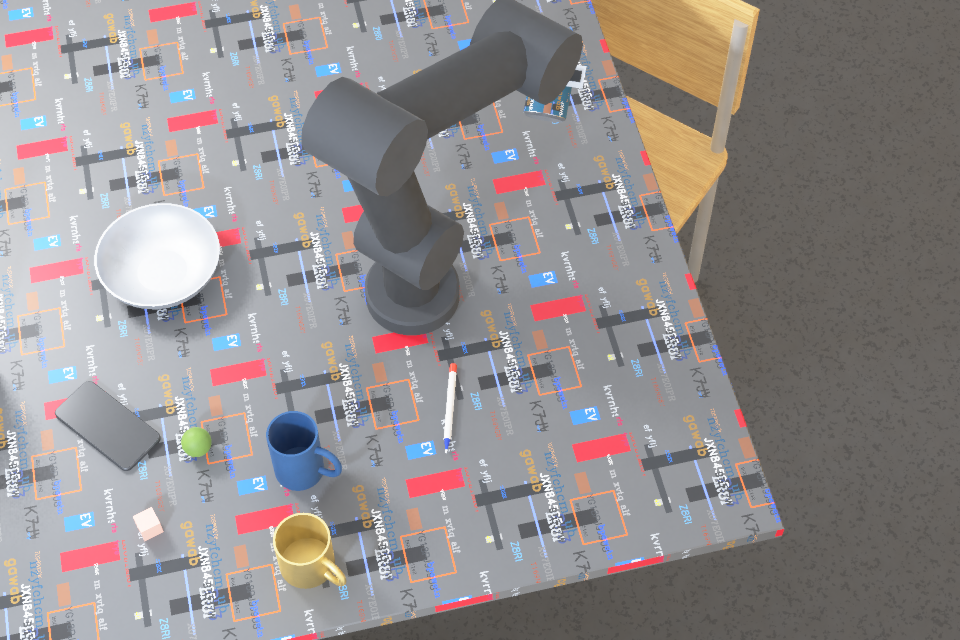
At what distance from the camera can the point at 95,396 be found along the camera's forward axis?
2.363m

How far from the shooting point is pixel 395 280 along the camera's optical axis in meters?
2.361

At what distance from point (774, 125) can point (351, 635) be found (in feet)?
5.135

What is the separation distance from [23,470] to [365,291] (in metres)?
0.555

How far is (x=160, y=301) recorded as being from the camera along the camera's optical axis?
2.449m

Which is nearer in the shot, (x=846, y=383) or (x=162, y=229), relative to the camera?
(x=162, y=229)

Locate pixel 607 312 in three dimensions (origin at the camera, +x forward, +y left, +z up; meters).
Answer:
(2.448, -0.192, 0.011)

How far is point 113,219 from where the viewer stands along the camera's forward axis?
2541 millimetres

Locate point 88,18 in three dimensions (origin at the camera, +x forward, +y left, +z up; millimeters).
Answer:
(2764, 665, 512)

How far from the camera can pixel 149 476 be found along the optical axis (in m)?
2.304

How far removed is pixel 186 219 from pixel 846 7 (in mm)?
2109

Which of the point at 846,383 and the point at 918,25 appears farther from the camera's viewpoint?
the point at 918,25

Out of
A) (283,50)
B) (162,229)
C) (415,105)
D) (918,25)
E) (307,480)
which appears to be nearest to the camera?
(415,105)

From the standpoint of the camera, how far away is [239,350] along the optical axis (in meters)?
2.414

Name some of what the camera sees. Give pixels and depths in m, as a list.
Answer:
- pen [450, 405]: 2.352 m
- bowl [157, 256]: 2.499 m

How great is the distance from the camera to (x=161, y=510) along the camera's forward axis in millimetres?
2275

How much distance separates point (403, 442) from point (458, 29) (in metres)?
0.790

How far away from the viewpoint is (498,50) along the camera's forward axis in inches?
84.97
